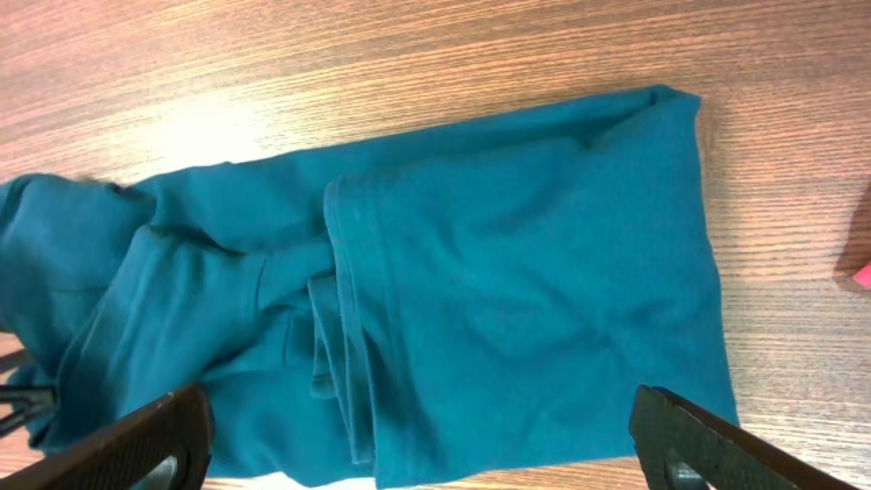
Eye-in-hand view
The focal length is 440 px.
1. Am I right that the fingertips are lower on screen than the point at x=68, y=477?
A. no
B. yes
A.
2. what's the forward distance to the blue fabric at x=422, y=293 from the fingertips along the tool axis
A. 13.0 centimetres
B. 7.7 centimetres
A.
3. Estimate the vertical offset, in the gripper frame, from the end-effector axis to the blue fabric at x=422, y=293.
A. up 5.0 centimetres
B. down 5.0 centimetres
B.
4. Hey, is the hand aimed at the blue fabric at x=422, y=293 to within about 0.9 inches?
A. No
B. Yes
A.
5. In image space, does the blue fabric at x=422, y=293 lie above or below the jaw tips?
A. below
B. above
B.
